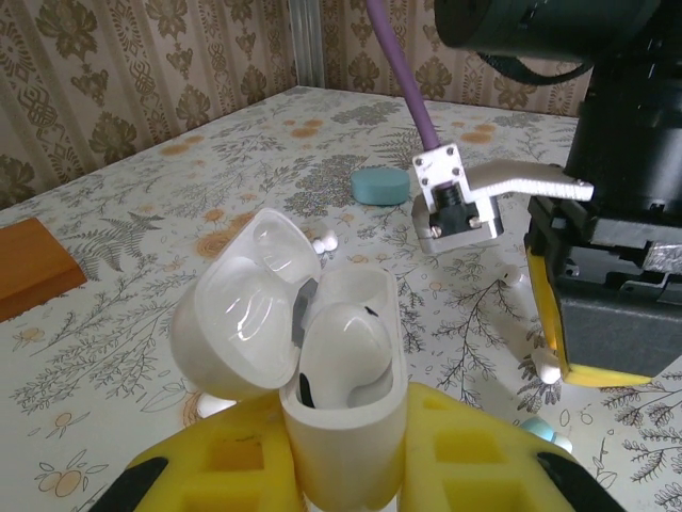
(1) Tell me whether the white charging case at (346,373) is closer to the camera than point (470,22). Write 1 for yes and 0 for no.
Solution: 1
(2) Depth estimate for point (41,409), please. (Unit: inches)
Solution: 9.6
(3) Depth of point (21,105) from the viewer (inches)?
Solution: 18.0
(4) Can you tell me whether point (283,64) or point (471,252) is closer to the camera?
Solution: point (471,252)
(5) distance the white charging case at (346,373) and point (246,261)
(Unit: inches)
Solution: 1.2
